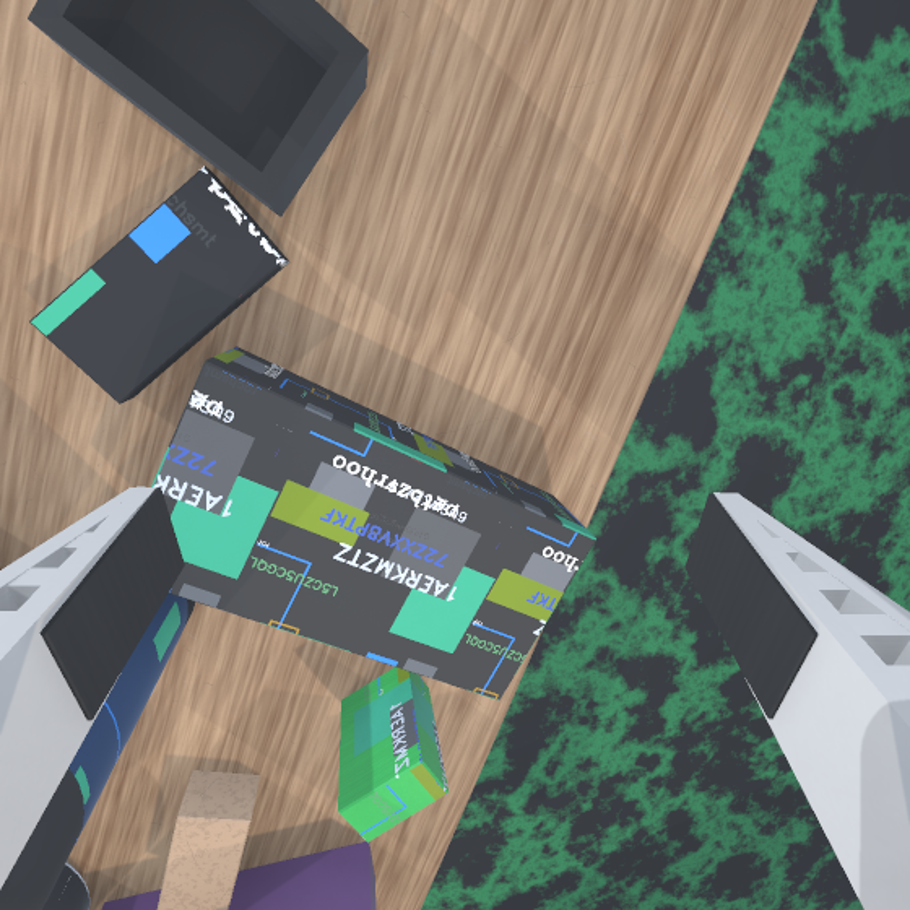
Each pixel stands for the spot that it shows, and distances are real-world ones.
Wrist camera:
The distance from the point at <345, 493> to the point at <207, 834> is 20.6 centimeters.
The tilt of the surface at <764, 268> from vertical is 90°.
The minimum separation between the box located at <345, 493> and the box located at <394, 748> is 2.9 centimeters.
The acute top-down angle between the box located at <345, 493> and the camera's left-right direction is 28°.
